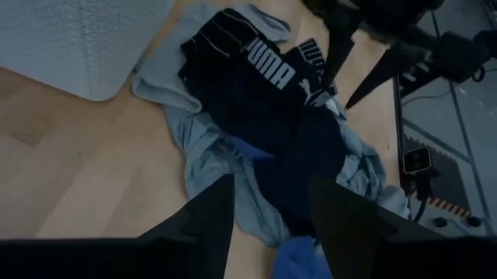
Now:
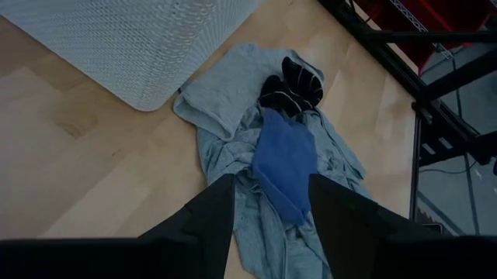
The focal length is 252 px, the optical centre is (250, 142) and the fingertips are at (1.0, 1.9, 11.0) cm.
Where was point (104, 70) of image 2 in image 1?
[38, 66]
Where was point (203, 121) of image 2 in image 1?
[168, 97]
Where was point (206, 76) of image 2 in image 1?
[160, 49]
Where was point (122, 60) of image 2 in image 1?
[51, 48]
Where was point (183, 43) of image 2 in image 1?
[106, 12]
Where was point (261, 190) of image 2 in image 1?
[242, 154]
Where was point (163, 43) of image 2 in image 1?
[83, 16]
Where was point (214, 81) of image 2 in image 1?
[169, 53]
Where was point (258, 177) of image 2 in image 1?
[236, 143]
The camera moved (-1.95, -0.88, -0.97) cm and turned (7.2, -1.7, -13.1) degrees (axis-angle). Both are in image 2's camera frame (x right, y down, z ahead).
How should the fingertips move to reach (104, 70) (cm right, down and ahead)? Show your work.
Match in image 1: (38, 66)
Lens distortion: small
Corrected for the turn = (38, 66) rotated by (-7.2, 1.7, 13.1) degrees = (76, 59)
Parallax in x = 76 - 104 = -28 px
Pixels from centre = 76 - 250 = -174 px
Depth = (focal length × move right - pixels from centre × move ahead) / parallax = (252 × (-1.95) - (-174) × (-0.97)) / (-28) = (-491.4 - 168.78) / (-28) = -660.18 / (-28) = 23.6 cm
Right of the camera = (x - centre x) × depth / focal length = (104 - 250) × 23.6 / 252 = -13.7 cm
Down from the camera = (y - centre y) × depth / focal length = (70 - 142) × 23.6 / 252 = -6.7 cm
From the fingertips = (right, down, depth) - fingertips = (-13.7, -6.7, 23.6) - (1.0, 1.9, 11.0) = (-14.7, -8.6, 12.6) cm
Is that point where the fingertips would close? no
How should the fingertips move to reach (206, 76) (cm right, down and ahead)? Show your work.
Match in image 1: (160, 49)
Lens distortion: small
Corrected for the turn = (160, 49) rotated by (-7.2, 1.7, 13.1) degrees = (190, 68)
Parallax in x = 190 - 206 = -16 px
Pixels from centre = 190 - 250 = -60 px
Depth = (focal length × move right - pixels from centre × move ahead) / parallax = (252 × (-1.95) - (-60) × (-0.97)) / (-16) = (-491.4 - 58.2) / (-16) = -549.6 / (-16) = 34.4 cm
Right of the camera = (x - centre x) × depth / focal length = (206 - 250) × 34.4 / 252 = -6.0 cm
Down from the camera = (y - centre y) × depth / focal length = (76 - 142) × 34.4 / 252 = -9.0 cm
From the fingertips = (right, down, depth) - fingertips = (-6.0, -9.0, 34.4) - (1.0, 1.9, 11.0) = (-7.0, -10.9, 23.4) cm
Is that point where the fingertips would close? no
